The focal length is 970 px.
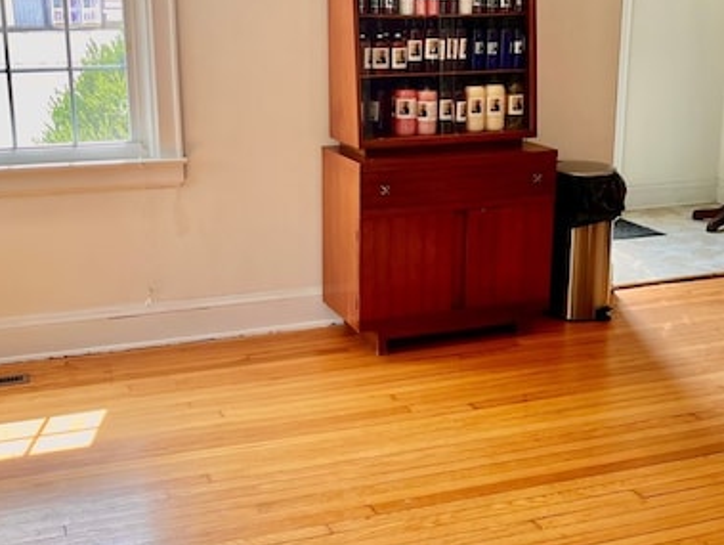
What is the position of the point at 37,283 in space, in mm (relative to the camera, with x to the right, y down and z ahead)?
(-1369, 46, 4152)

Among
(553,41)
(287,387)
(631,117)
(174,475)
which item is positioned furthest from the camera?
(631,117)

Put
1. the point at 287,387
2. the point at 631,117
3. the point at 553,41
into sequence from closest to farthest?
the point at 287,387 → the point at 553,41 → the point at 631,117

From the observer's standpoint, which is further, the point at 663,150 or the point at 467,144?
the point at 663,150

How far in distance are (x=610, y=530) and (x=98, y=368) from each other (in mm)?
2242

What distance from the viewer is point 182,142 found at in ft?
13.8

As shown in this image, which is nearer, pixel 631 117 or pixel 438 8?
pixel 438 8

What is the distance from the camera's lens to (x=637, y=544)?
9.20 feet

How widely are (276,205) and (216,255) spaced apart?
347mm

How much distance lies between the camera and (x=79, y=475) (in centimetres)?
323

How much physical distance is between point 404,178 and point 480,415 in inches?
41.3

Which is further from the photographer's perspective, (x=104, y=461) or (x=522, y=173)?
(x=522, y=173)

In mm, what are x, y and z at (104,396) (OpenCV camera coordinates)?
(-998, 479, 3824)

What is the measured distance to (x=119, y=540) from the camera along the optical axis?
2.85m

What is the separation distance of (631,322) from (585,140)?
944 mm

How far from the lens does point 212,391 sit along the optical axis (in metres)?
3.88

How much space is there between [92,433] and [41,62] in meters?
1.55

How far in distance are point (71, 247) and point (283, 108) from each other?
1091 millimetres

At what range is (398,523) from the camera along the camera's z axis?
2.92 metres

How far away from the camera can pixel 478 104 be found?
4.25 m

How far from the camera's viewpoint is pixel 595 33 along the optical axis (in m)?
4.71

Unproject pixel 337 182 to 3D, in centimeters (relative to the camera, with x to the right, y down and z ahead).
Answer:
(-11, -40, 426)

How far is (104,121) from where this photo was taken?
4143 millimetres
